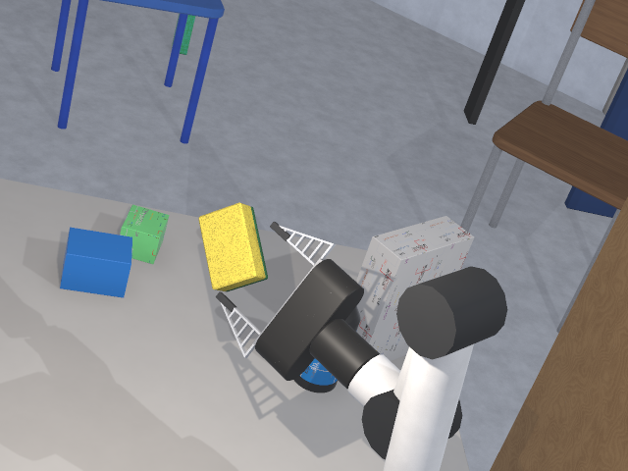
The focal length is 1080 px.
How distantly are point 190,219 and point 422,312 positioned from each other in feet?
2.785

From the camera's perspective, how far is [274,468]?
137.1cm

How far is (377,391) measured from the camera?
3.729 feet

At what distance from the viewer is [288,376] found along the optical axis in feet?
3.942

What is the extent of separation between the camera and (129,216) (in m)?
1.660

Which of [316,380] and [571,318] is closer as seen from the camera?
[316,380]

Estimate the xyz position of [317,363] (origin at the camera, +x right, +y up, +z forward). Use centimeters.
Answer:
(0.5, -17.7, 148.9)

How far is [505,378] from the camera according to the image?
2841mm

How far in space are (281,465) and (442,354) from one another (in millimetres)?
447

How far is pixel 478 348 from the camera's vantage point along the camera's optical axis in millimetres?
2918

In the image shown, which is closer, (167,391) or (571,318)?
(167,391)

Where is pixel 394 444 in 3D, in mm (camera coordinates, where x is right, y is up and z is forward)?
(82, -212, 1094)

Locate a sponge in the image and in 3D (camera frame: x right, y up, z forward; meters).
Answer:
(233, 247), at (-0.093, -0.014, 1.244)

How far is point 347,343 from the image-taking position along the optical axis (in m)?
1.165

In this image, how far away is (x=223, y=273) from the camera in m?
1.245

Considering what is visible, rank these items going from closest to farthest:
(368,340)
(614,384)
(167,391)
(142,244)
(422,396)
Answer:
(422,396)
(167,391)
(368,340)
(142,244)
(614,384)

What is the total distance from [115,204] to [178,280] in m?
0.209

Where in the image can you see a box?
(96, 262)
